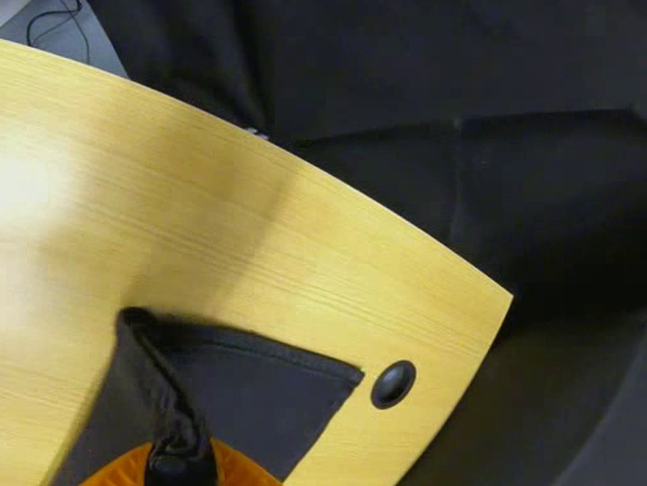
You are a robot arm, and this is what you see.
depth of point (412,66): 521 mm
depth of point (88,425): 227 mm
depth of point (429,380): 391 mm
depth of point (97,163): 212 mm
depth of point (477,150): 560 mm
